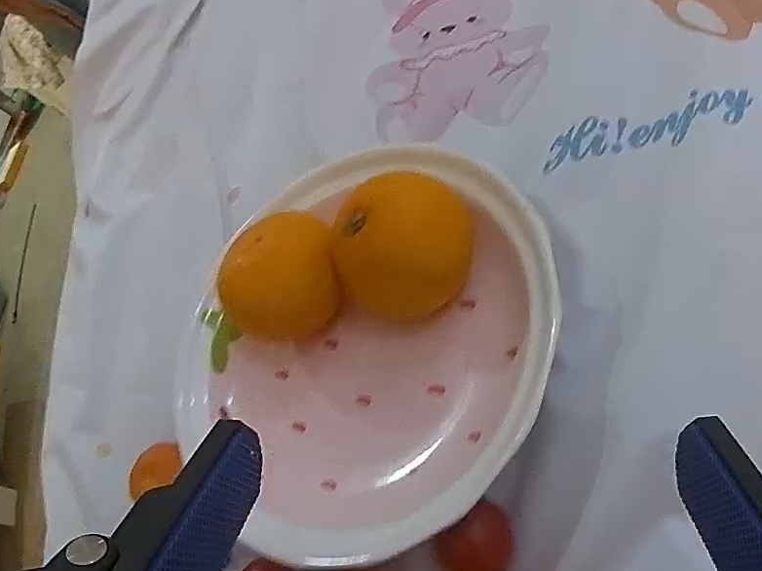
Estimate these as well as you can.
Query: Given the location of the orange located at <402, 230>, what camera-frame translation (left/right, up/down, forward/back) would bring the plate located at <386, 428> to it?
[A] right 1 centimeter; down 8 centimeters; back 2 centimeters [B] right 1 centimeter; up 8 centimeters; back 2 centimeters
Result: B
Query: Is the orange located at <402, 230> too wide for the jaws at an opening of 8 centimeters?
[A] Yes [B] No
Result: B
